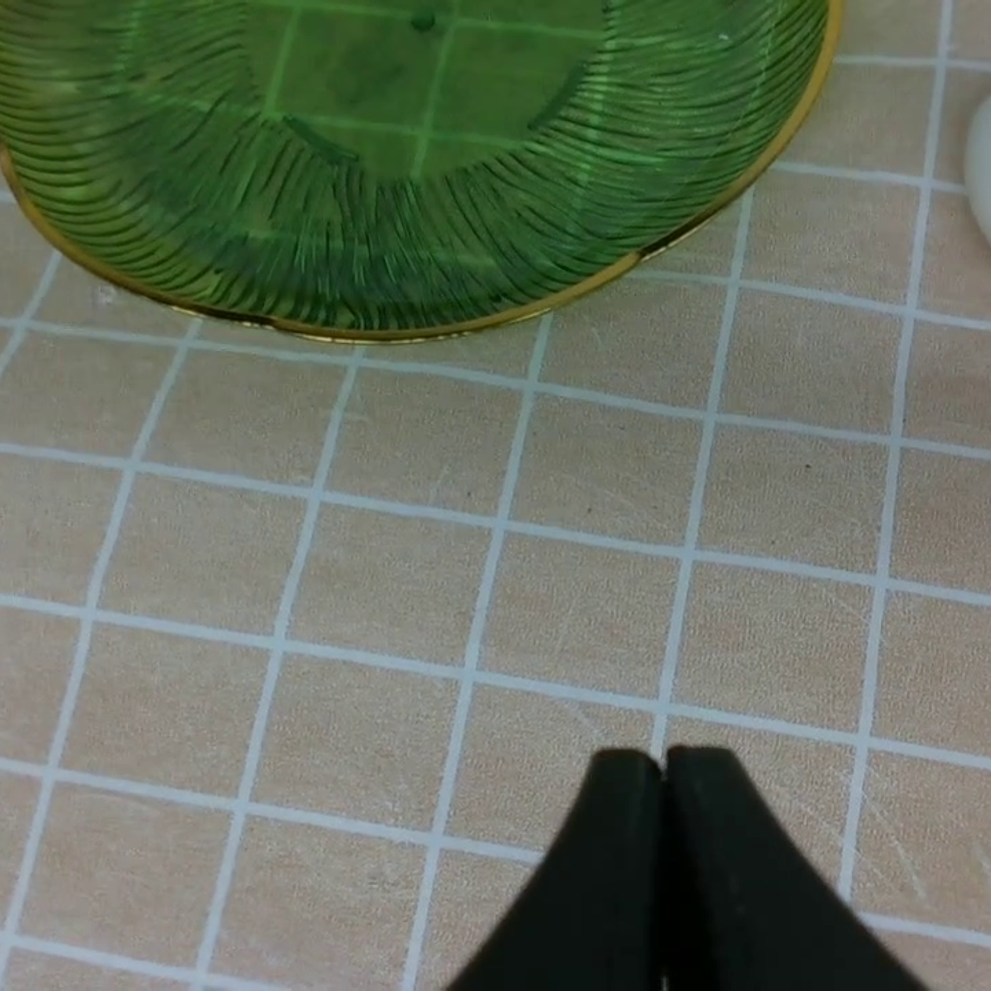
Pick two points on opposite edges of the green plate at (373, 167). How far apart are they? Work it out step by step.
True size ~ 19.9 cm
Edge pixels: (3, 170), (764, 170)
Size in the image = 764 - 3 = 761 px
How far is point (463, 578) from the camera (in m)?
0.323
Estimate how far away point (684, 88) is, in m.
0.365
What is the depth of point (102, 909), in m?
0.304
